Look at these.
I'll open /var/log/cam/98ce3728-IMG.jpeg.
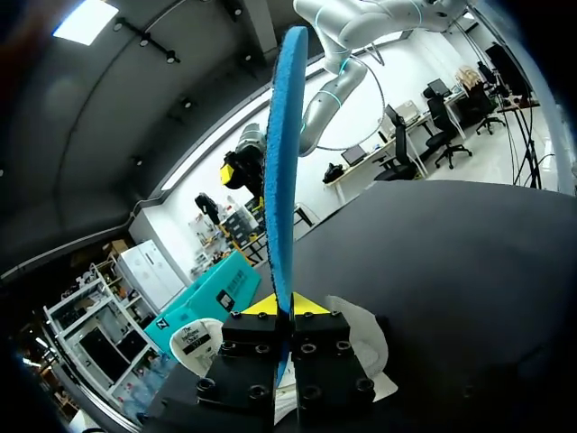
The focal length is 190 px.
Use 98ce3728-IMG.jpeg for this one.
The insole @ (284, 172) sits 0.07 m from the camera.
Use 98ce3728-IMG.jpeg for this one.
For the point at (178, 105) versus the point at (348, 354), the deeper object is the point at (178, 105).
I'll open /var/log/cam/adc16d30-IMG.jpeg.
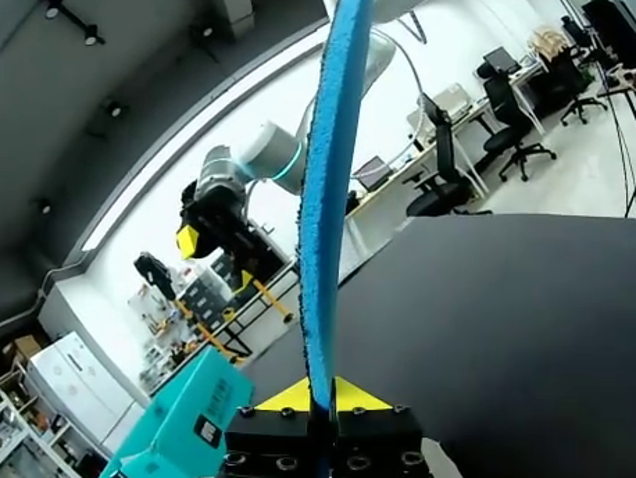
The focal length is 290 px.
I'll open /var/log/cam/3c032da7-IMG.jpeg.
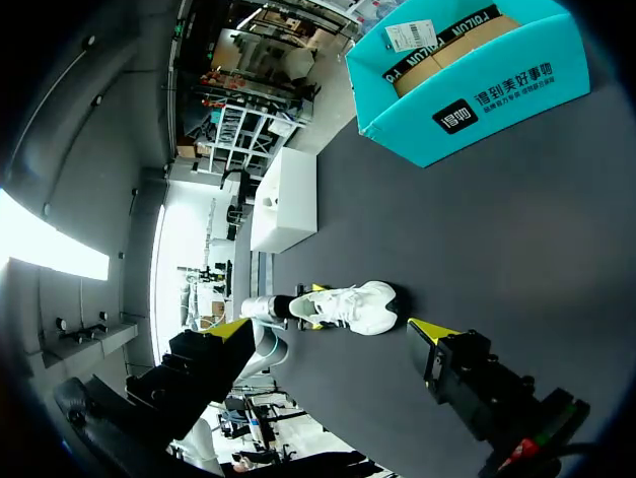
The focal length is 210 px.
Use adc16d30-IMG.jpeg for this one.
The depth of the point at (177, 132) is 2.67 m.
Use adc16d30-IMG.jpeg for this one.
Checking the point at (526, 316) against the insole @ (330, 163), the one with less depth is the insole @ (330, 163).
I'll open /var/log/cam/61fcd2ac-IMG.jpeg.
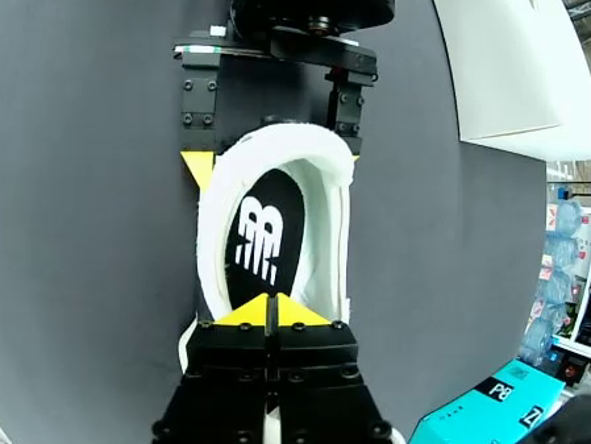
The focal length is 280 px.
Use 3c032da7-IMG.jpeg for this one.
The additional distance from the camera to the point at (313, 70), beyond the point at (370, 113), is 3.18 m.
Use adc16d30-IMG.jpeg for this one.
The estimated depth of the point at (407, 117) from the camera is 3.21 m.
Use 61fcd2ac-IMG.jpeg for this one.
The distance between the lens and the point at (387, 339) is 0.27 m.
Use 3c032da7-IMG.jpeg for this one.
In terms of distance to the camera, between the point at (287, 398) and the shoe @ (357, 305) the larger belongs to the point at (287, 398).
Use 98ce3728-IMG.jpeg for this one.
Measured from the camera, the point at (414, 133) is 2.72 m away.
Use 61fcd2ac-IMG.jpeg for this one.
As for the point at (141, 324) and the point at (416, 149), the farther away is the point at (416, 149).
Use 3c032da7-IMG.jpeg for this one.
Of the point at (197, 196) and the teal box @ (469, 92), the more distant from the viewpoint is the point at (197, 196).
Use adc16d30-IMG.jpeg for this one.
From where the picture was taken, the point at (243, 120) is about 3.17 m away.
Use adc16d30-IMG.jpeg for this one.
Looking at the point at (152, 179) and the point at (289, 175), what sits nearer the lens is the point at (289, 175).
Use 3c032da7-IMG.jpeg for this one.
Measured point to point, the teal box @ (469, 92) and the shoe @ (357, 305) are 0.39 m apart.
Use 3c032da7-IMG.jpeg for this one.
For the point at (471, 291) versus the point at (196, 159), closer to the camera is the point at (471, 291).
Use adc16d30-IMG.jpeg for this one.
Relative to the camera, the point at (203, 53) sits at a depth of 2.69 m.
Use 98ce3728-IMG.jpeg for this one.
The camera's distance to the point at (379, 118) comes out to 2.78 m.
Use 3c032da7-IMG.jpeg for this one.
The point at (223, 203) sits 4.76 m from the camera.
